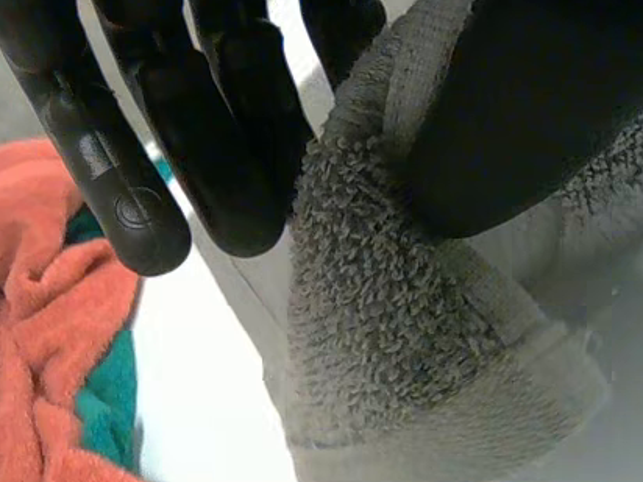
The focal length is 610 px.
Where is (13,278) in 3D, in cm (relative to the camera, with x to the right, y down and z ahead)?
(-22.0, 2.7, 43.1)

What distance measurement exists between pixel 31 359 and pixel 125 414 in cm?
11.3

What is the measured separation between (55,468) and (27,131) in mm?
482

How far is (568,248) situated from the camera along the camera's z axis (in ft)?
0.61

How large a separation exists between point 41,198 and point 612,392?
0.43 m

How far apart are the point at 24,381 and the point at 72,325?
1.80 inches

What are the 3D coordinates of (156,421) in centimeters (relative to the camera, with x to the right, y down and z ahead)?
(-8.8, 9.7, 32.3)

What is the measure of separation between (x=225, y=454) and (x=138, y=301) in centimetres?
20.1

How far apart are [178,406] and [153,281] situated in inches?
5.57

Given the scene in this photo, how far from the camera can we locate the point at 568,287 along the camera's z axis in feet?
0.61

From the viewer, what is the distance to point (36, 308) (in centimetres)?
42.3

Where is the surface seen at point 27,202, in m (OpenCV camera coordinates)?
(-0.227, -0.030, 0.470)

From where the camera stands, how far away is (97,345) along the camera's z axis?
38.9 cm

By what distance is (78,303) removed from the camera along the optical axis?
1.375ft

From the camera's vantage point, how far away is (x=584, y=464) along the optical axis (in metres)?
0.15

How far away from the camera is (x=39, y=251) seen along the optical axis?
0.44m

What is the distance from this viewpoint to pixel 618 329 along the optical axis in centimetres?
16.8

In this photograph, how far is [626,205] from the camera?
7.00 inches
